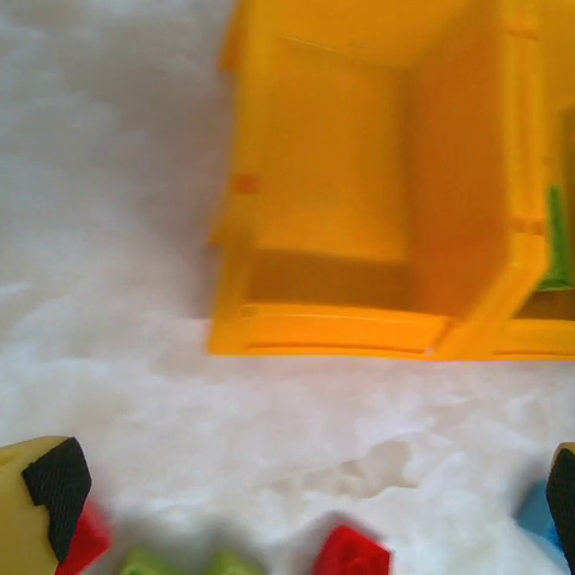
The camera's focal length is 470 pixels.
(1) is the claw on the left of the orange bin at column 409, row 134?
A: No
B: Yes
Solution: B: Yes
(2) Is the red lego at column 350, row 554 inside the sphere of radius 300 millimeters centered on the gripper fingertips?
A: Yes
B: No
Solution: A: Yes
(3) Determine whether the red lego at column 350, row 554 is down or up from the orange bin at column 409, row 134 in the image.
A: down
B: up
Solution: A: down
